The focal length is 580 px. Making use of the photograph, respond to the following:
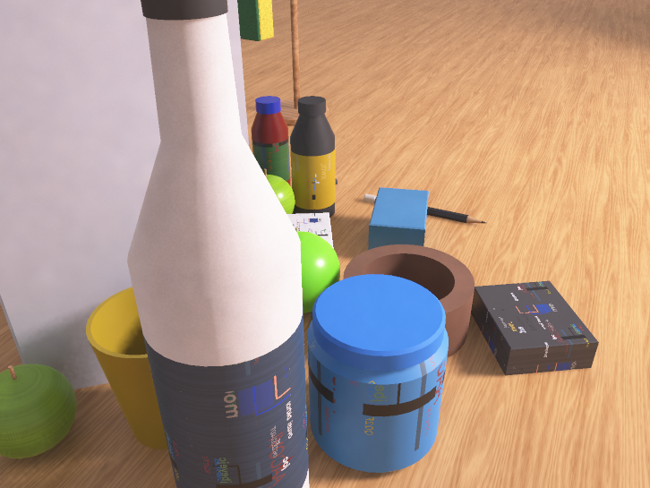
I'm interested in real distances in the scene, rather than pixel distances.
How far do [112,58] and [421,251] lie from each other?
30.0cm

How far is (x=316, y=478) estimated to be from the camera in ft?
1.22

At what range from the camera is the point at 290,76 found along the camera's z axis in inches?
48.07

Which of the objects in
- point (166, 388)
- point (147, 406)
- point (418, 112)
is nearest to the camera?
point (166, 388)

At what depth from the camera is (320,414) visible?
367 mm

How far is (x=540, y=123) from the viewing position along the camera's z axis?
0.95 m

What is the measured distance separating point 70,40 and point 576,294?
463mm

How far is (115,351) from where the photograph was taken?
1.281 ft

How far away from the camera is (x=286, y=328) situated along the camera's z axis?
254 mm

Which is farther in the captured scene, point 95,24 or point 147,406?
point 147,406

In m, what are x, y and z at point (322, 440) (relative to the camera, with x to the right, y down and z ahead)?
(-0.001, 0.128, 0.377)

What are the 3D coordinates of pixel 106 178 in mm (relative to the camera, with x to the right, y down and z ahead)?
(-139, -42, 367)

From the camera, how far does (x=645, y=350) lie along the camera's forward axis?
47.4 centimetres

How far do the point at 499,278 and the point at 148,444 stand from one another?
1.159ft

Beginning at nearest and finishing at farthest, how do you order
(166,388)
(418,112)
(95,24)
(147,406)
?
(166,388)
(95,24)
(147,406)
(418,112)

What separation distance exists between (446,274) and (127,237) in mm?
263

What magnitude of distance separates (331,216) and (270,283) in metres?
0.45

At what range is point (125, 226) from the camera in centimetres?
38.6

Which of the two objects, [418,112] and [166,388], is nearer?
[166,388]

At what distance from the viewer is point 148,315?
0.794ft

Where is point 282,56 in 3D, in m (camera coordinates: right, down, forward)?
(-0.101, -0.443, 1.376)

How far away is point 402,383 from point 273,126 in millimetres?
433

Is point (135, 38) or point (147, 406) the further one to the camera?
point (147, 406)
